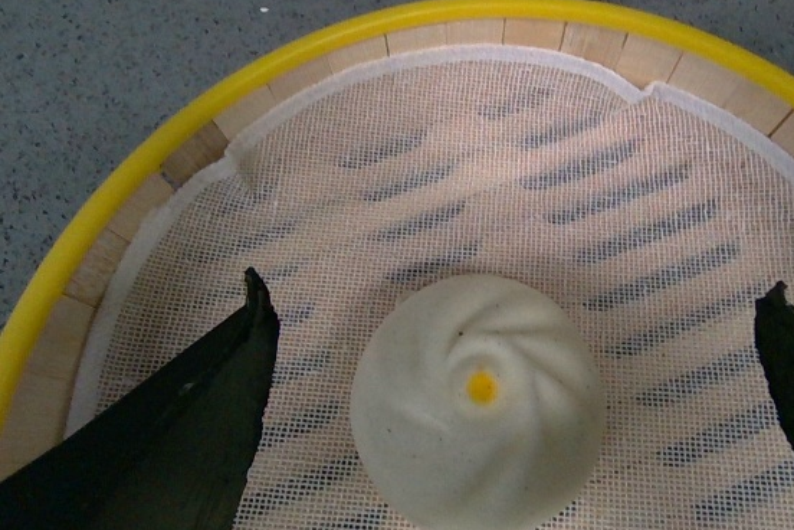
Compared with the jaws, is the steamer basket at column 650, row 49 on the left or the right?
right
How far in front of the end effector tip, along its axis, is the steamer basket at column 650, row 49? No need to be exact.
8 cm
